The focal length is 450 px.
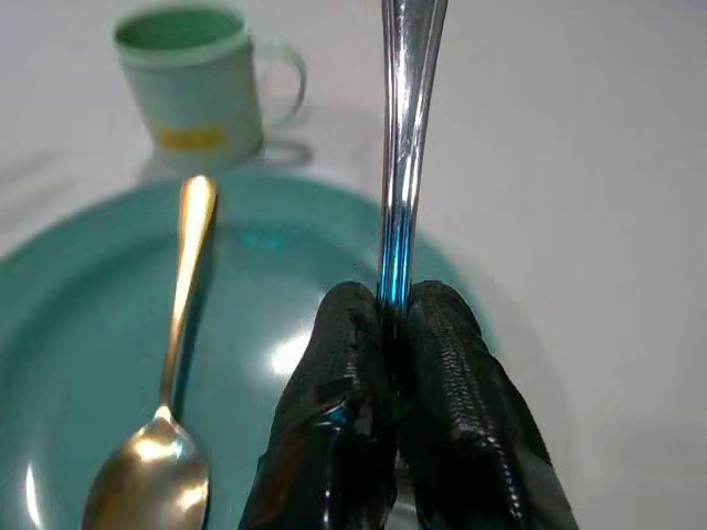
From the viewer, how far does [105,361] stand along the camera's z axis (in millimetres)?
193

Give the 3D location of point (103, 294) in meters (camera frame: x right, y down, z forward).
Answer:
(-0.117, 0.016, 0.206)

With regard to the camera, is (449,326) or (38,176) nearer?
(449,326)

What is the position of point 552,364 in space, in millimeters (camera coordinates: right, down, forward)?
(90, 48, 205)

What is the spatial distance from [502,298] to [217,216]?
150mm

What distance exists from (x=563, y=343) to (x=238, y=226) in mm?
169

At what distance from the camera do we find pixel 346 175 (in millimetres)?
286

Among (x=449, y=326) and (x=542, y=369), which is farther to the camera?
(x=542, y=369)

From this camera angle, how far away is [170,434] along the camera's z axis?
168 mm

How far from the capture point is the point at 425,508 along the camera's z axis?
0.066m

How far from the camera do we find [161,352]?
197 mm

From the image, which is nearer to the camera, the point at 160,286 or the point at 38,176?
the point at 160,286

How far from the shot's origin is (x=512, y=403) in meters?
0.063

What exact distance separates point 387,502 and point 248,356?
13.9 centimetres

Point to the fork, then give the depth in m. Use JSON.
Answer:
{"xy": [407, 110], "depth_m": 0.093}

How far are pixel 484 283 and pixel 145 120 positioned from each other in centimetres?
21.7

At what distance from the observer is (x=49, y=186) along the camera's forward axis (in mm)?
269

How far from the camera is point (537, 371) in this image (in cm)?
20.2
